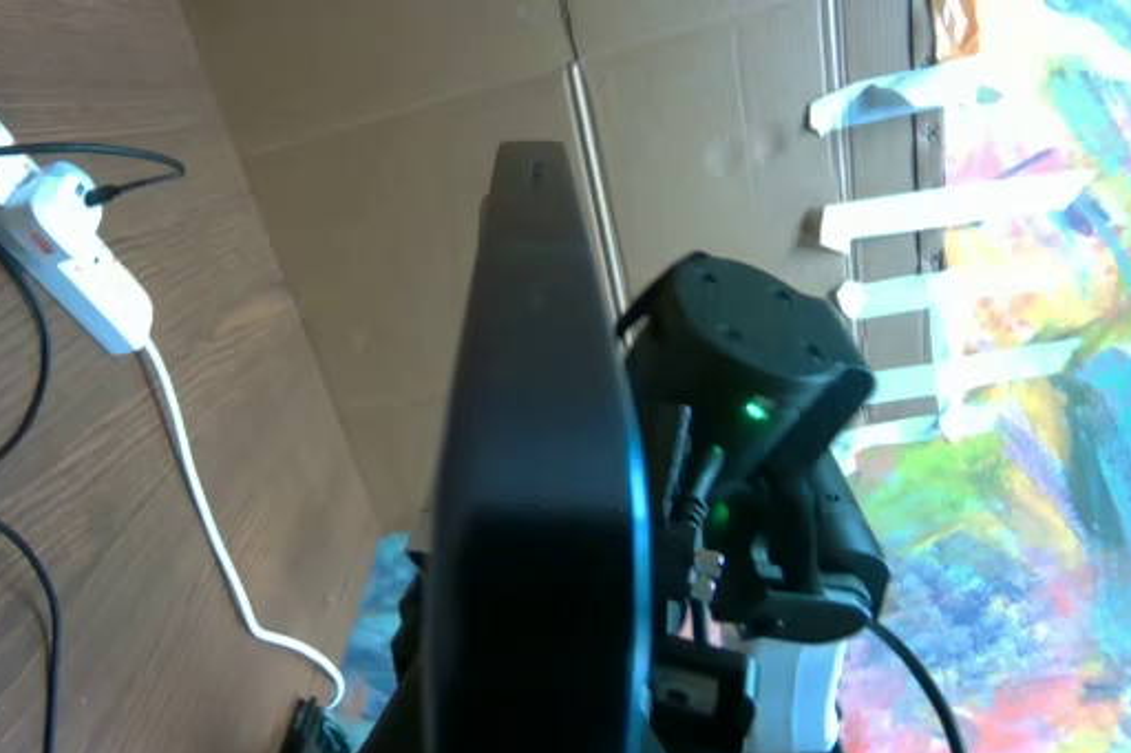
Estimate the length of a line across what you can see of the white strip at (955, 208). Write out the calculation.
Real size ~ 32.8 cm
Edge pixels: (821, 231), (1082, 188)
Size in pixels = sqrt((1082 - 821)**2 + (231 - 188)**2) = 265 px
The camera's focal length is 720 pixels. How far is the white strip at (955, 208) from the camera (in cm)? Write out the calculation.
Distance = focal length * real size / size in pixels = 720 * 32.8 / 265 = 89.1 cm
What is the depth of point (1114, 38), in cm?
83.7
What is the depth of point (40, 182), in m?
0.477
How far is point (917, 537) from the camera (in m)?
1.119
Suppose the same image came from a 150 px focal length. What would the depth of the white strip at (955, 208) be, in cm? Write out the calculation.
Distance = focal length * real size / size in pixels = 150 * 32.8 / 265 = 18.6 cm
